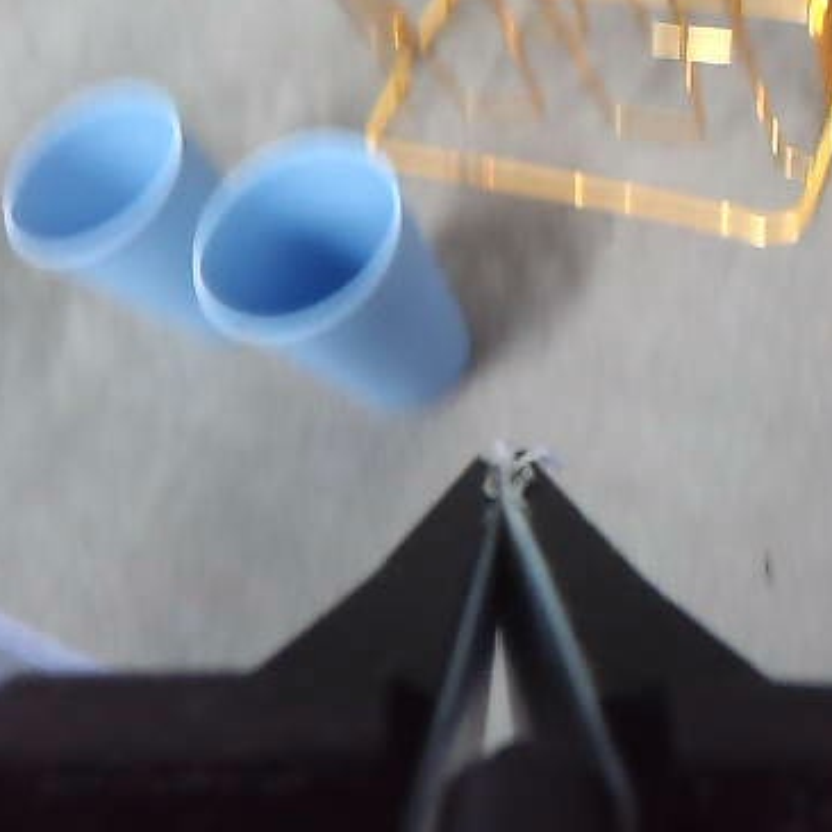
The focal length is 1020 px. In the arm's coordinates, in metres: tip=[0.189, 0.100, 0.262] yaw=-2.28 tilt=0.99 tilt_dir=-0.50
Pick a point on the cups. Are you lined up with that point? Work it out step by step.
Cups: at (107, 198)
Spot straight below the gripper: (731, 773)
Error right in the picture: about -0.250 m
Error up in the picture: about 0.238 m
Picture right, in the arm's axes = (cos(yaw), sin(yaw)) = (cos(-2.28), sin(-2.28)) = (-0.651, -0.759)
Picture up, in the arm's axes = (-sin(yaw), cos(yaw)) = (0.759, -0.651)
Move = error right * picture right + error up * picture up = -0.250 * (-0.651, -0.759) + 0.238 * (0.759, -0.651) = (0.343, 0.035) m
Target = tip + move = (0.189, 0.100) + (0.343, 0.035) = (0.532, 0.135) m
Distance to move = sqrt(0.343^2 + 0.035^2) = 0.345 m
Lined up (within 0.02 m)? 0.345 >= 0.02, so no
